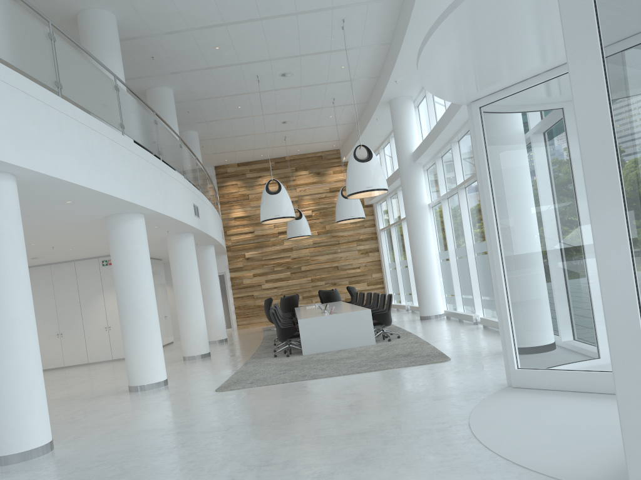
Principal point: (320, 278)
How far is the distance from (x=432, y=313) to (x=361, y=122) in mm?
7167

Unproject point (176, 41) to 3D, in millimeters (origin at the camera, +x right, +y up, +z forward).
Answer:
(-2935, 4825, 11291)

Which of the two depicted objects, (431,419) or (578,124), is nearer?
(578,124)

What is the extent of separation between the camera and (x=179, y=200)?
1171 cm

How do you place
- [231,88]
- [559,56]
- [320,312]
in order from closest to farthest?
[559,56] < [320,312] < [231,88]

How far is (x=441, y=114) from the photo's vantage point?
549 inches

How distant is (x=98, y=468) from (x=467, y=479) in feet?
11.2

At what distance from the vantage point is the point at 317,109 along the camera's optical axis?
1698 cm

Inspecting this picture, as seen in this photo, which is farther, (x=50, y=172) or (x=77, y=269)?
(x=77, y=269)

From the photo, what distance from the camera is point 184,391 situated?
350 inches

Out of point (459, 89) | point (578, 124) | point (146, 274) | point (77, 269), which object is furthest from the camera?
point (77, 269)

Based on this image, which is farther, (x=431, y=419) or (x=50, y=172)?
(x=50, y=172)

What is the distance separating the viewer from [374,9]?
36.5 ft

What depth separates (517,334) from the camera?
592 centimetres

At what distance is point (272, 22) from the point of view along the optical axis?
36.3 ft

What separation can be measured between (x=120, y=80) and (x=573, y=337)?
7.88 m

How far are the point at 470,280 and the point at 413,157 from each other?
416cm

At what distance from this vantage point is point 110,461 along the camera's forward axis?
5.34 metres

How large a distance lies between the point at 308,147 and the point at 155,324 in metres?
13.5

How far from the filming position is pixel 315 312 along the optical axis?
43.4ft

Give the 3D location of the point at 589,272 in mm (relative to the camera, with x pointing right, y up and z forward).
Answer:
(2547, 53, 5246)

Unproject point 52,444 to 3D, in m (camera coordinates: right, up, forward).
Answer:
(-2.98, -1.85, 6.17)

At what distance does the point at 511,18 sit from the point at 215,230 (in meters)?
13.0
